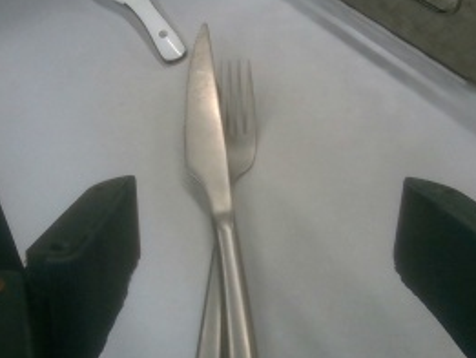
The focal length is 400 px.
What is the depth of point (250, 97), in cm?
23.2
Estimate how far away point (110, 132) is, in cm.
23.5
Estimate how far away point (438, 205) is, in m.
0.082
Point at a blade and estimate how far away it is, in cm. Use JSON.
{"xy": [206, 147], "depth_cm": 19.7}
